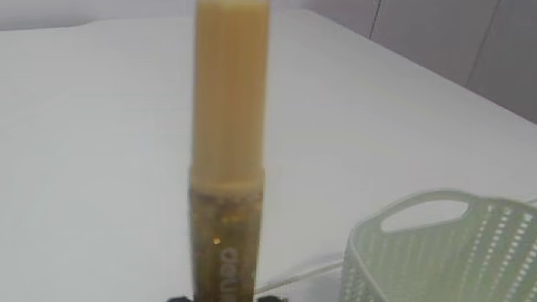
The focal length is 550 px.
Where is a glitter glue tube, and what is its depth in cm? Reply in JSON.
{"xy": [232, 21], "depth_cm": 8.6}
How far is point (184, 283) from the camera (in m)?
0.392
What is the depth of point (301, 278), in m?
0.411
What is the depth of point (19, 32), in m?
0.764
